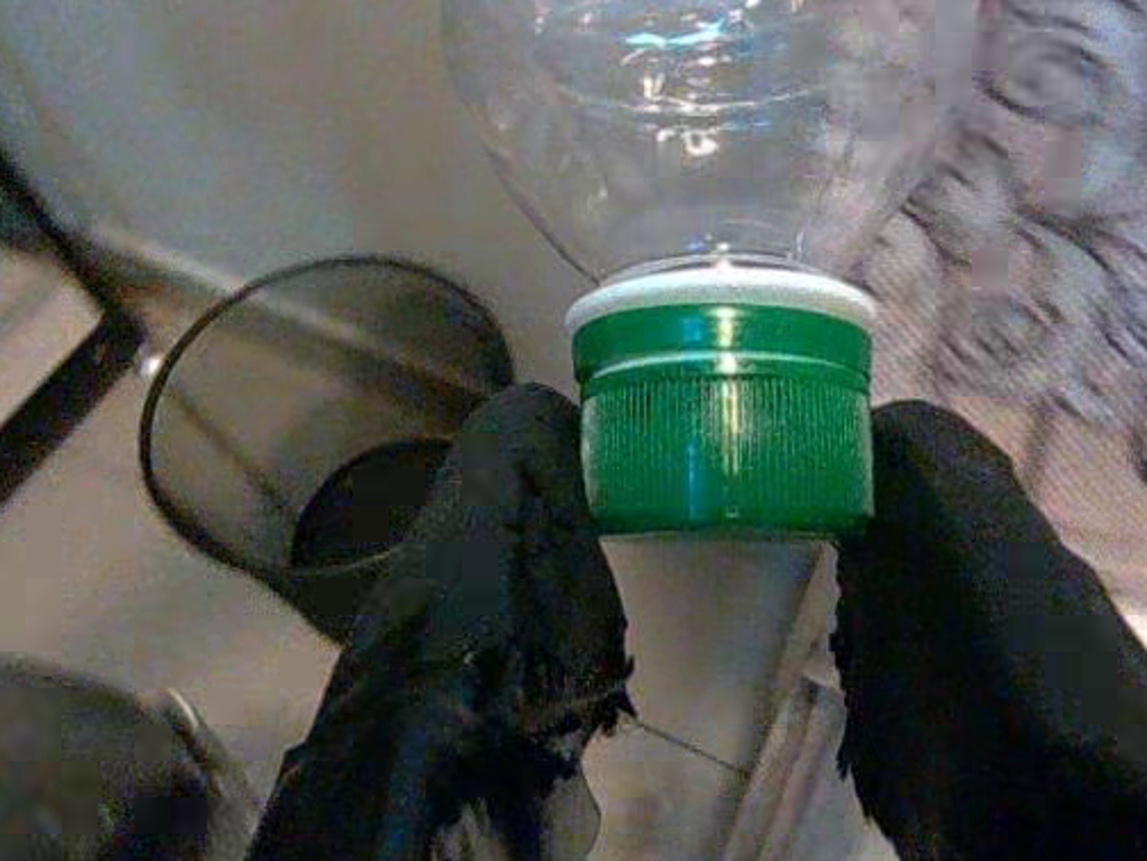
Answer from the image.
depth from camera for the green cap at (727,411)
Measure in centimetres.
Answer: 7.5cm
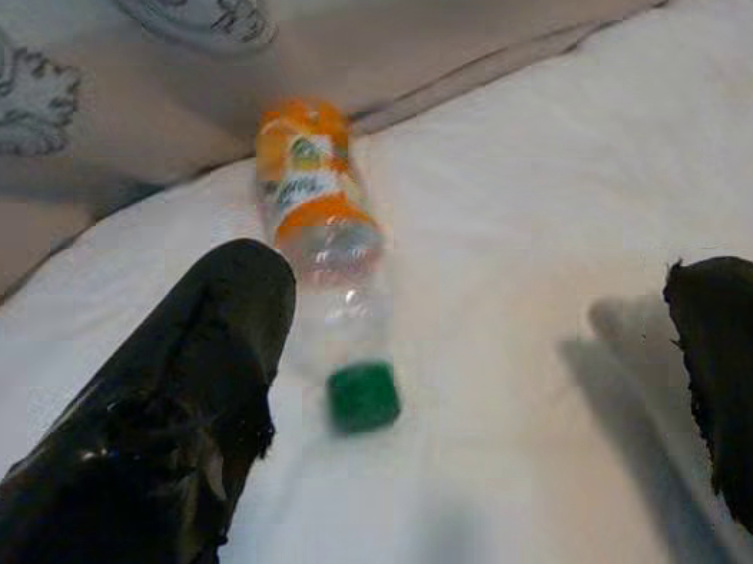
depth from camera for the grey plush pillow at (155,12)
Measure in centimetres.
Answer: 28.3cm
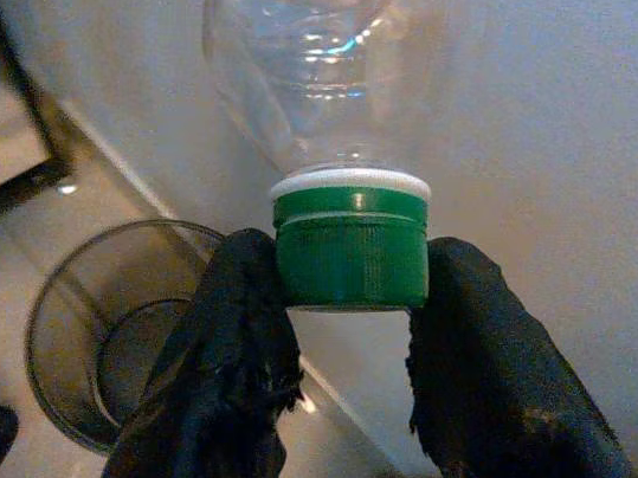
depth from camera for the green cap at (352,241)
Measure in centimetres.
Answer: 7.6cm
